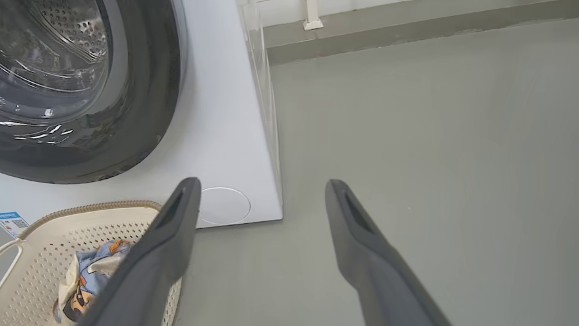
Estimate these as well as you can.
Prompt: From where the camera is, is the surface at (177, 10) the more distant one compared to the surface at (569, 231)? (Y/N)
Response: N.

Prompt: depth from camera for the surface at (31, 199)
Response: 54.0cm.

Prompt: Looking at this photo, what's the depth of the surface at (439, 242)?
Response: 56.8cm.

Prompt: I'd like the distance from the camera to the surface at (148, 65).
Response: 34.5cm.

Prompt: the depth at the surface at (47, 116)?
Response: 43.9cm.

